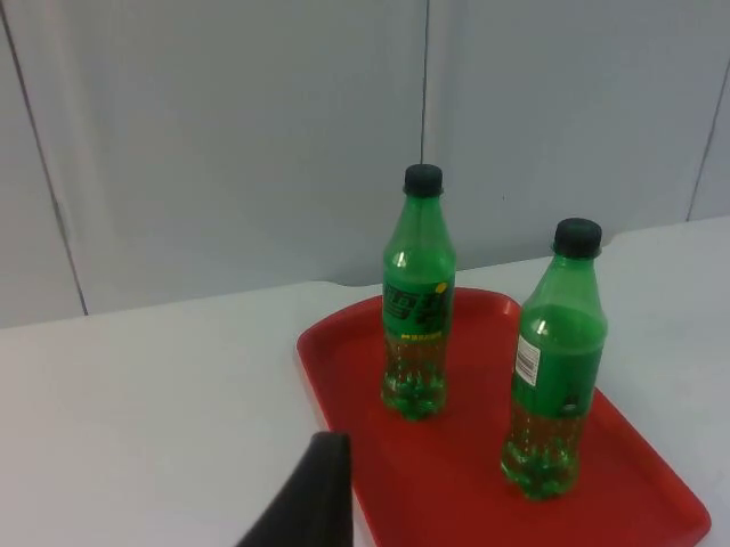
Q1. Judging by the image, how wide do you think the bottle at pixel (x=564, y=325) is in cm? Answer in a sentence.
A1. In reality, the bottle at pixel (x=564, y=325) is 6 cm wide.

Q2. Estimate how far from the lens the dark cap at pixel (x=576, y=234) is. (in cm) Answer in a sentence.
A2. The camera is separated from the dark cap at pixel (x=576, y=234) by 45 cm.

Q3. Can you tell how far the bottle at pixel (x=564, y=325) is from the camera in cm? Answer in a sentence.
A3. The picture puts the bottle at pixel (x=564, y=325) at a depth of 48 cm.

